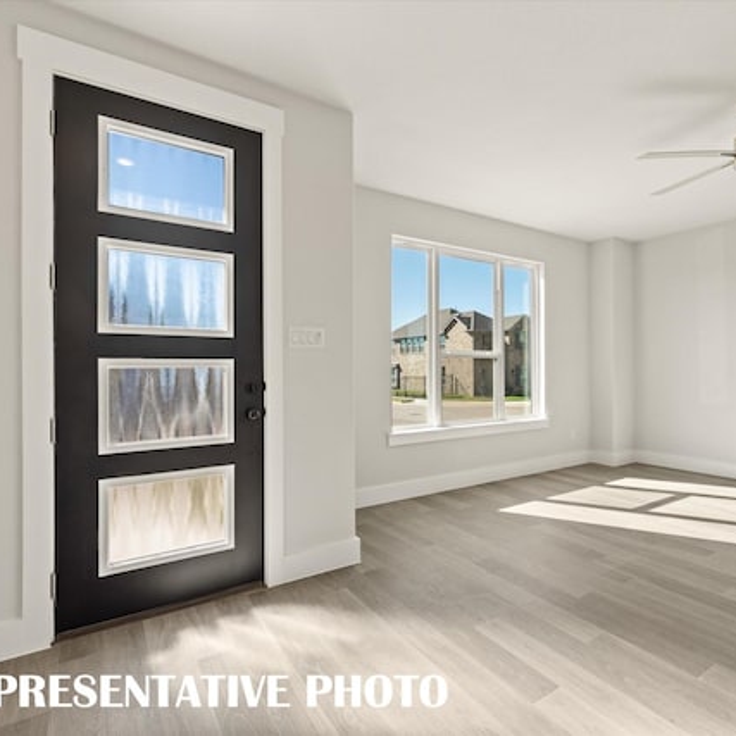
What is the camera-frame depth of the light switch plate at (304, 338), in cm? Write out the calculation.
Opposite edges: (288, 336), (325, 336)
Actual size across the line of sight ~ 21.0 cm
Size in the image = 325 - 288 = 37 px
Focal length ~ 460 px
Distance from the camera = focal length * actual size / size in the image = 460 * 21.0 / 37 = 261.1 cm
